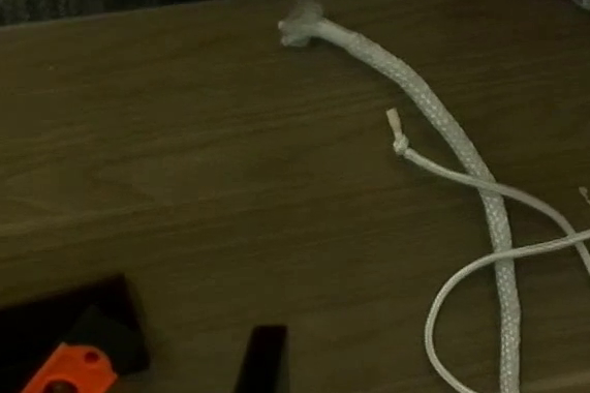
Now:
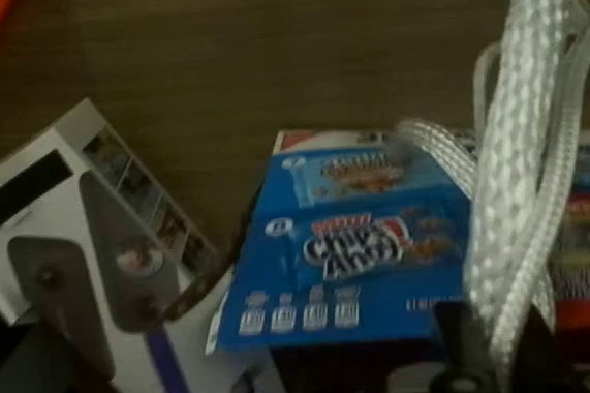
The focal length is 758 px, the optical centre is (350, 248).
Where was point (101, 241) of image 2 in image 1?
out of view
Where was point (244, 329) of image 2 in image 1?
out of view
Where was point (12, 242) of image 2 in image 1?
out of view
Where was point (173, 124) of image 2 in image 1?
out of view
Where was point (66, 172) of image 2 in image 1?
out of view
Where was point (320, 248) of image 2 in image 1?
out of view
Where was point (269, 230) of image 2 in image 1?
out of view
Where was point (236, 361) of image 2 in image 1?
out of view
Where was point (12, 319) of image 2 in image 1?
out of view
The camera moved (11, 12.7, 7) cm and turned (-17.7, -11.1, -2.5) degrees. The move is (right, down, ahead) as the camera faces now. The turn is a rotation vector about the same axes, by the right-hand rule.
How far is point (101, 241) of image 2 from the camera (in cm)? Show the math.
Same point in image 1: out of view, so can't triangulate
Depth ≈ 50.3 cm
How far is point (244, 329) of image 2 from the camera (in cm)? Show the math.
Same point in image 1: out of view, so can't triangulate
Depth ≈ 33.0 cm
